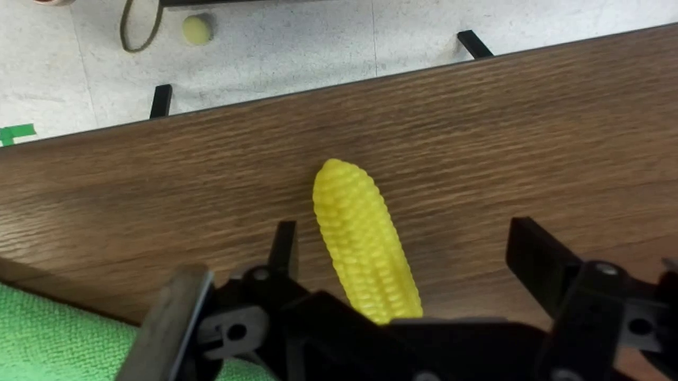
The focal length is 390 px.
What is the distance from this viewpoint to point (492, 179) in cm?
21.6

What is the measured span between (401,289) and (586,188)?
0.124 m

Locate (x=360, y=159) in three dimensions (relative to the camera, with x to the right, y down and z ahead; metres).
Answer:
(0.010, -0.018, 0.206)

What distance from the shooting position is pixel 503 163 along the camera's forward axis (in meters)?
0.214

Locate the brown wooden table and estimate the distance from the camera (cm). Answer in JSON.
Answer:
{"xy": [212, 158], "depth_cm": 19.8}

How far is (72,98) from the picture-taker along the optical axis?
0.887 m

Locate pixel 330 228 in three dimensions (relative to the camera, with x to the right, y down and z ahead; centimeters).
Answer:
(-0.5, 1.8, 19.2)

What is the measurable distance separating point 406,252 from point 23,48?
1026 millimetres

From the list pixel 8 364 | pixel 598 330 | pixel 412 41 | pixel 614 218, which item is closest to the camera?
pixel 598 330

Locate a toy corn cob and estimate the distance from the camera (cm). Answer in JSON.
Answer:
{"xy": [365, 238], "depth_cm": 18.8}

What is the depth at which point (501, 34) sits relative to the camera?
3.084 feet

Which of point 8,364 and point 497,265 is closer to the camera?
point 8,364

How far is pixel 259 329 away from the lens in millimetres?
114

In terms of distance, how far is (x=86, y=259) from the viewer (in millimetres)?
203

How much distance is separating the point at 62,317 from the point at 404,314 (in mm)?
169

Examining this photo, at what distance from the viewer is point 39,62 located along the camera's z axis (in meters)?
0.861

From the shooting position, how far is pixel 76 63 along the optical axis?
0.869m

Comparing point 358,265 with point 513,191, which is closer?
point 358,265

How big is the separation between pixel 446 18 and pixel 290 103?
33.62 inches
